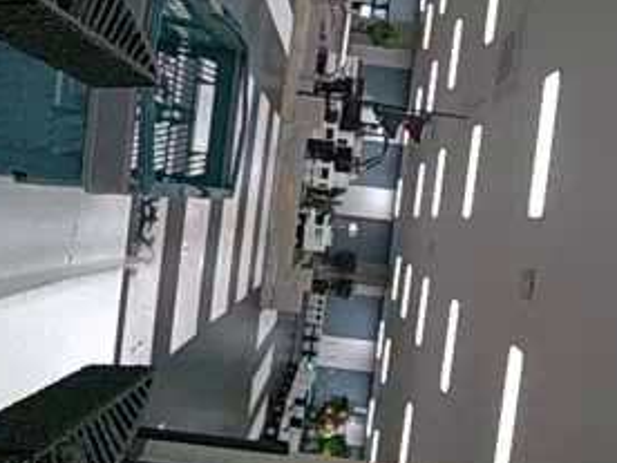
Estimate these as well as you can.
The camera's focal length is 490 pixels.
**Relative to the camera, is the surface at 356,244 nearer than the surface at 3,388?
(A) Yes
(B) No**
B

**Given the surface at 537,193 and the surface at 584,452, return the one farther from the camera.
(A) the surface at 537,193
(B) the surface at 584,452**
A

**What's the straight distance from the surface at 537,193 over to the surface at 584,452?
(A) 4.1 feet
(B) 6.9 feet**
B

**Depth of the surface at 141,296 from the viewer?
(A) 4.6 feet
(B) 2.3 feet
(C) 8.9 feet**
C

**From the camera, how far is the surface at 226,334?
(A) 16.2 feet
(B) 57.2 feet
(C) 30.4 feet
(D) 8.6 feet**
A

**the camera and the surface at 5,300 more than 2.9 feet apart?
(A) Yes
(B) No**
B

